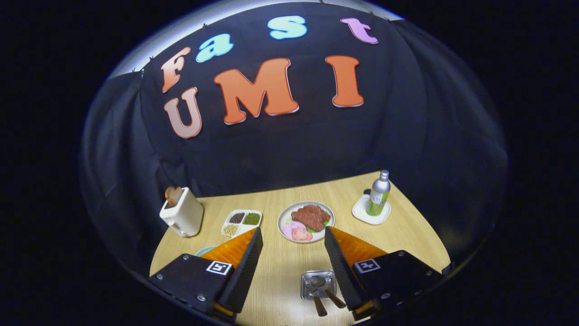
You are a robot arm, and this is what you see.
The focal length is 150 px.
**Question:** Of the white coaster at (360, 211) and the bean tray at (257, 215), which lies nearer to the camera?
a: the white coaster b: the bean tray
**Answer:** a: the white coaster

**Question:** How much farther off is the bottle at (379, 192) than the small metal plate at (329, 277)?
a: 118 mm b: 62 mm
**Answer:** a: 118 mm

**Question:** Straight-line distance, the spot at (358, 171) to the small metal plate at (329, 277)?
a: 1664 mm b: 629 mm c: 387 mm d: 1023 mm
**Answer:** b: 629 mm

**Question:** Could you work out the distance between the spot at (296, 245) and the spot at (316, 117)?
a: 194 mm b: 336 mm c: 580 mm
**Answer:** c: 580 mm

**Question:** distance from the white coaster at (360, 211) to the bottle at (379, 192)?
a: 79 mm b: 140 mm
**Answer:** b: 140 mm

